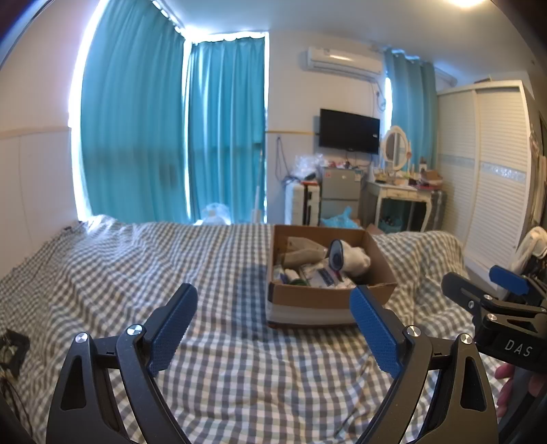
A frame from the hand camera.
Point to an open cardboard box, then give the depth in centimeters.
(328, 297), 29.5cm
Give a pixel on a grey-and-white checked cover, and its distance along the optical axis in centimeters.
(136, 266), 42.2cm
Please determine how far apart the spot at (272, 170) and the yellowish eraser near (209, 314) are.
I can't see the yellowish eraser here.
